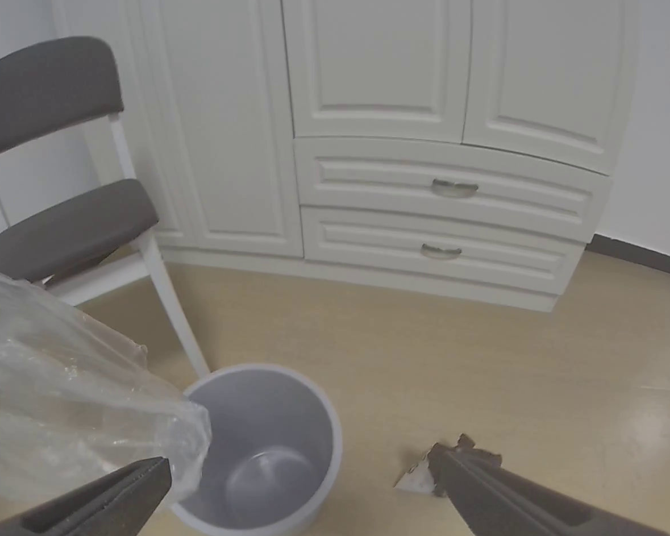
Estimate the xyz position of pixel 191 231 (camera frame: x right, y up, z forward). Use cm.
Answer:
(-49.1, 13.9, 95.5)

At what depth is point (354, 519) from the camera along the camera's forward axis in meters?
0.387

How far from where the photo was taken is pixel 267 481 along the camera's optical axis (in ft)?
1.436

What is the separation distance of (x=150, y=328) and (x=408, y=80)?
36.96 inches

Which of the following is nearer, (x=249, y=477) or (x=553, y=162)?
(x=249, y=477)

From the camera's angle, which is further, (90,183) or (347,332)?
(90,183)

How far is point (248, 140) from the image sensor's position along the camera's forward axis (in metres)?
0.743

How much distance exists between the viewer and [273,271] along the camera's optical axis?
0.998 metres

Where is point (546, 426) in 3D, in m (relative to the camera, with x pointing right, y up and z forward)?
(0.477, -0.324, 0.516)

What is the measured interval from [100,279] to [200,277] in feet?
2.180

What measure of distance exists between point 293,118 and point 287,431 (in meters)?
0.689

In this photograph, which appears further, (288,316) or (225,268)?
(225,268)

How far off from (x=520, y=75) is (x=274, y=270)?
2.854 feet

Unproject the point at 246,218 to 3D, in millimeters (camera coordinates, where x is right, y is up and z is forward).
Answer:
(-267, 156, 884)

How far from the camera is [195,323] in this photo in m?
0.793

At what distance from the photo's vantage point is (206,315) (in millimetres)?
825

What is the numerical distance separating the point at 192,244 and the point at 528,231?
3.436 feet

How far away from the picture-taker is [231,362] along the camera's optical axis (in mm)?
674

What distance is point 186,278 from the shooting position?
0.989 m

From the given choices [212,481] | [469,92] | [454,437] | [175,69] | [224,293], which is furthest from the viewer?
[224,293]

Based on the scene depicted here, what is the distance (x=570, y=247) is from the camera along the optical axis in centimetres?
69.0

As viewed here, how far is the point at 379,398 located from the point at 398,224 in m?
0.444

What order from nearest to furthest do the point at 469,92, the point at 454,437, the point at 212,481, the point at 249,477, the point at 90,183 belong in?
the point at 212,481 → the point at 249,477 → the point at 454,437 → the point at 469,92 → the point at 90,183
